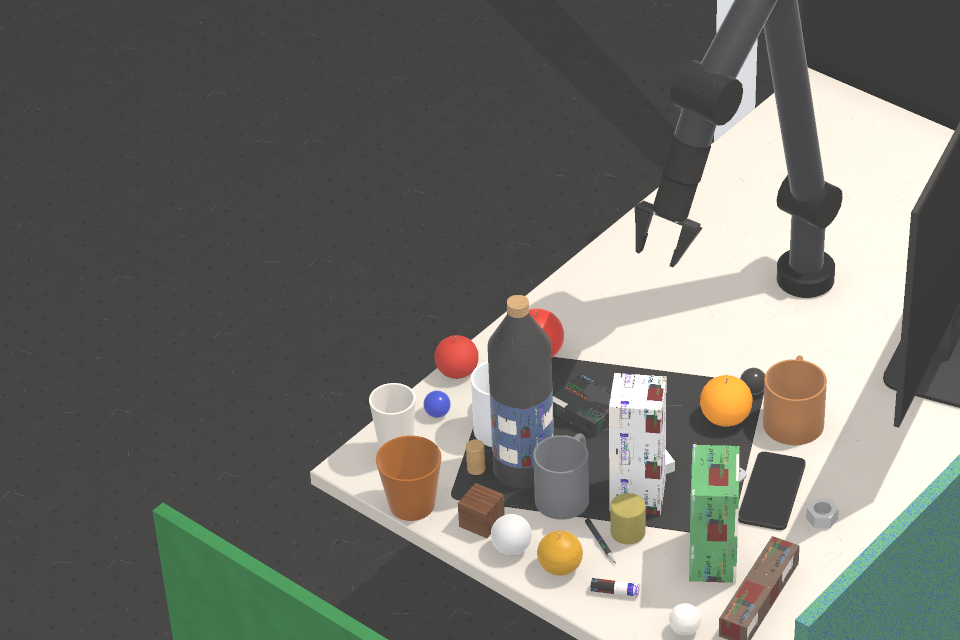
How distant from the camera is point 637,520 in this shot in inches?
152.41

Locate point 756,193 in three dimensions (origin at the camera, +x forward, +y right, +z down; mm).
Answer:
(4477, 440, -201)

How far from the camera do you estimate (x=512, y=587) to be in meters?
3.848

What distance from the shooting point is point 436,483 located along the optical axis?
12.882ft

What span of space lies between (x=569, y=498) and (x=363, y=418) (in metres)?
1.311

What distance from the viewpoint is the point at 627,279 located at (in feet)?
14.205

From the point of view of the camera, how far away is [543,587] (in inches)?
151.40

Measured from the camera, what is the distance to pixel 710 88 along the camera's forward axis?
3774mm

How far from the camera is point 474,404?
4.029 m

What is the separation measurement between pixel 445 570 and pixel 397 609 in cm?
12.1

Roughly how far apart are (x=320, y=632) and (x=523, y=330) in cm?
50.3

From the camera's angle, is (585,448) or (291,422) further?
(291,422)

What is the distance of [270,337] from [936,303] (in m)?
1.788

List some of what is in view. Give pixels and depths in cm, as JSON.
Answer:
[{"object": "box", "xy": [583, 404], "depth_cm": 407.8}]

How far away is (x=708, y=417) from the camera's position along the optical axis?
405.0cm

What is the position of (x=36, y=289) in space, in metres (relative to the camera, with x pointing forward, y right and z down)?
(5.493, -0.866, -0.060)

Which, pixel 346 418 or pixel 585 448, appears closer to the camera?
pixel 585 448

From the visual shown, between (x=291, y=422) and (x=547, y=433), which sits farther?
(x=291, y=422)
